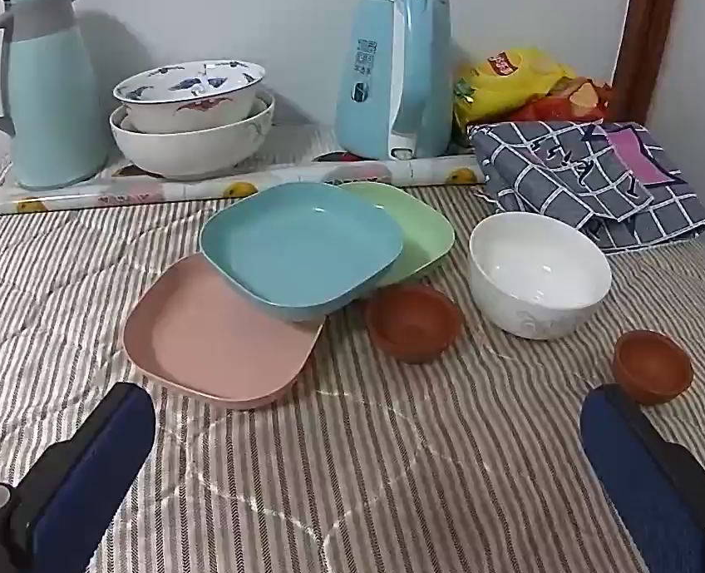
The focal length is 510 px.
The depth at the striped tablecloth at (378, 496) is 30.0 cm.
The camera is separated from the light blue thermos jug at (50, 81) by 46.4 cm.
Of the point at (352, 421) and the blue plate at (301, 243), the one in front from the camera's view is the point at (352, 421).
The 3D distance between the folded checked cloth at (594, 180) and the point at (568, 139) comes to 5.8 cm.
From the lens, the white bowl at (540, 272) is about 43.2 cm away.
The blue kettle at (399, 72) is at a depth of 51.4 cm.
